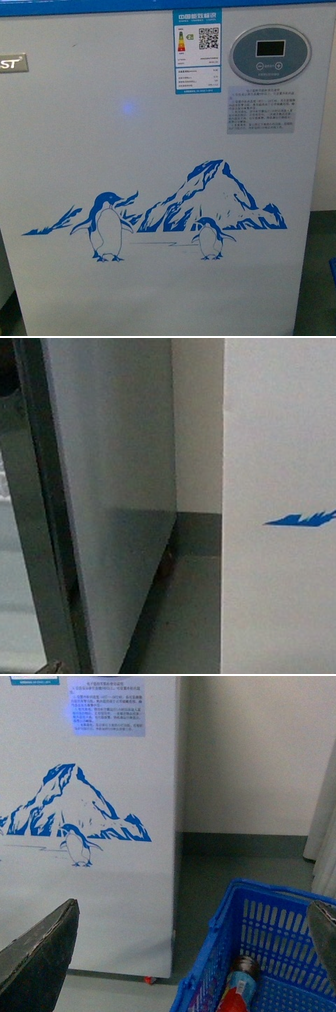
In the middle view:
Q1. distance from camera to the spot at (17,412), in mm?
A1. ~433 mm

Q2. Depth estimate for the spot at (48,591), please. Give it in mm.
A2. ~518 mm

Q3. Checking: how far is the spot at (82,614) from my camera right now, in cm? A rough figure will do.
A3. ~55 cm

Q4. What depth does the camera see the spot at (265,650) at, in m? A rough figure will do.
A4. ~0.45 m

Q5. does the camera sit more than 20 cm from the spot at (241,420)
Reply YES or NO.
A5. YES

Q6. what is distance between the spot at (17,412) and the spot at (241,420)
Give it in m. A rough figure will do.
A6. ~0.17 m

